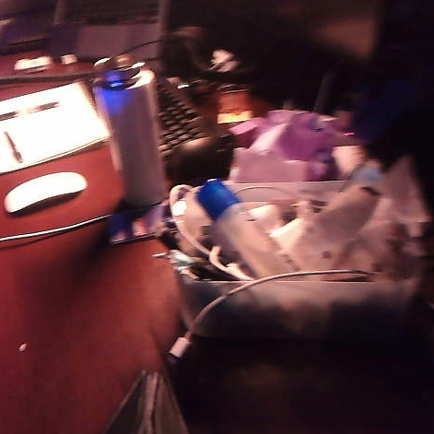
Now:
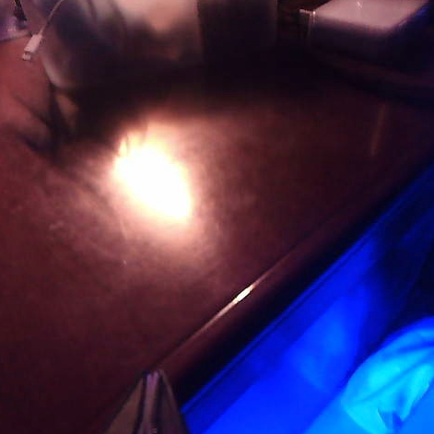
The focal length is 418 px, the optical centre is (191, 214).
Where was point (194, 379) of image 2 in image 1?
out of view
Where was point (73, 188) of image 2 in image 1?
out of view
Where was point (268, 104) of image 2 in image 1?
[382, 433]
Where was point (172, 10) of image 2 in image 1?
[305, 305]
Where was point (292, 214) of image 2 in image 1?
out of view
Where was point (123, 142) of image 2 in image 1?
out of view
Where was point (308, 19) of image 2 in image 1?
out of view
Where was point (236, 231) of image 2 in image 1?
out of view
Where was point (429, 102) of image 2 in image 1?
out of view
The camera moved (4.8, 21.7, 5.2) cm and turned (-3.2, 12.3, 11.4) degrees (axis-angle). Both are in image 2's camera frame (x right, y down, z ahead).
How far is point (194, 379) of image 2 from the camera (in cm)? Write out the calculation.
Match in image 1: out of view, so can't triangulate
Depth: about 18.1 cm
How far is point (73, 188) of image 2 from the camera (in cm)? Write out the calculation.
Match in image 1: out of view, so can't triangulate
Depth: about 27.5 cm
